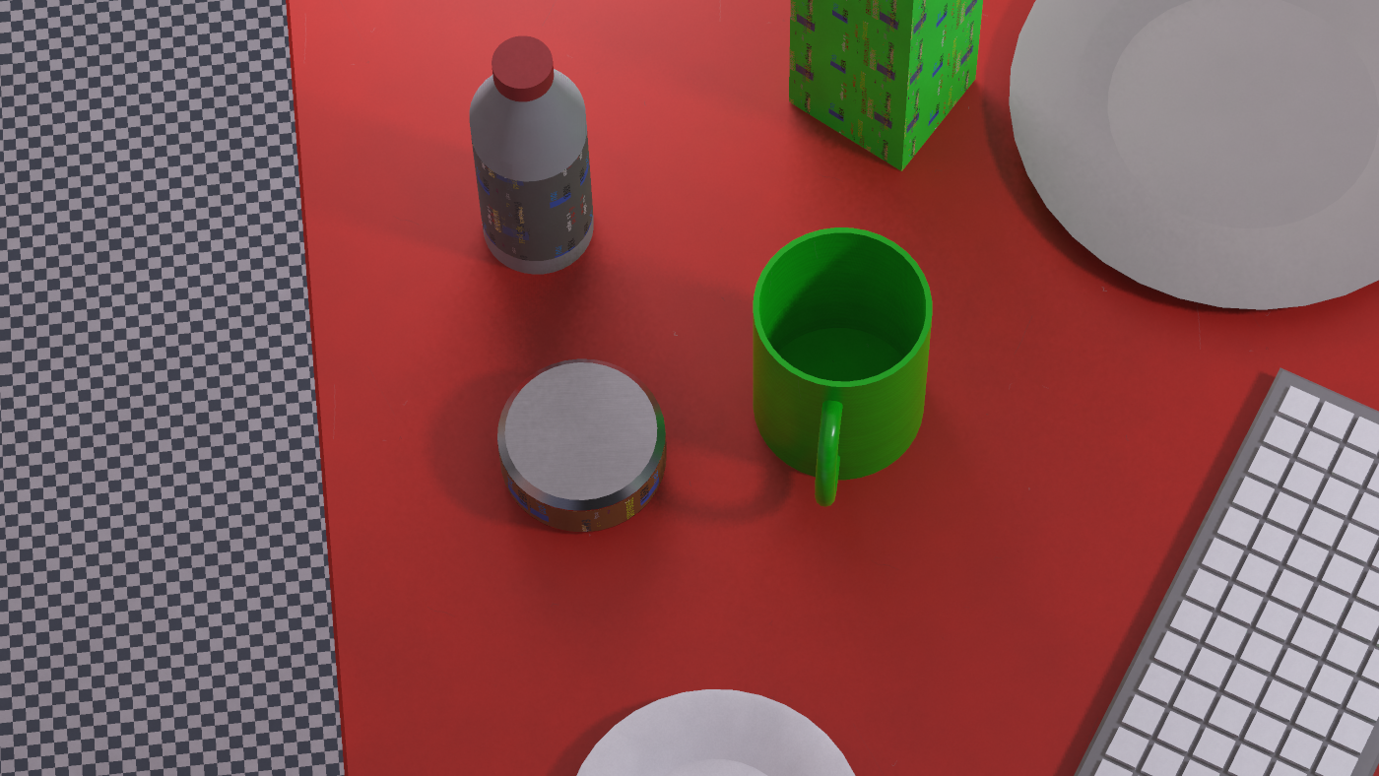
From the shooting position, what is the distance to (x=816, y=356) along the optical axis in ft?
6.926

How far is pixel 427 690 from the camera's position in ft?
6.683

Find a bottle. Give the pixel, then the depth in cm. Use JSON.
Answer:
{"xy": [532, 161], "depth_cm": 203.2}

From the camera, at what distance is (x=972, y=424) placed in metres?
2.097

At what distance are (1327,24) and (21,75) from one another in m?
1.327

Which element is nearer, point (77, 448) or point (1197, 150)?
point (1197, 150)

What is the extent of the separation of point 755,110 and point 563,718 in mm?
360

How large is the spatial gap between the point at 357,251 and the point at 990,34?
1.184 ft

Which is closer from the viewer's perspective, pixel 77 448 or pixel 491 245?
pixel 491 245

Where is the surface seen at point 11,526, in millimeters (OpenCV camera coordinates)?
(-503, 103, 3028)

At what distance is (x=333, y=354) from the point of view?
6.956ft

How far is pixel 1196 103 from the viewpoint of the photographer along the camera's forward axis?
2174 millimetres

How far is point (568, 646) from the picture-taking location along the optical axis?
2.046m

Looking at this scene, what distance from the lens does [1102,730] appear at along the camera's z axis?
79.06 inches

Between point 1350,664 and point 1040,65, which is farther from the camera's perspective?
point 1040,65

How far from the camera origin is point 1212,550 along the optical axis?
6.713ft

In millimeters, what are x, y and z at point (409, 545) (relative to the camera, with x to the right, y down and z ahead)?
(-142, 80, 2072)

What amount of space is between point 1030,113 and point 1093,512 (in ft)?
0.746
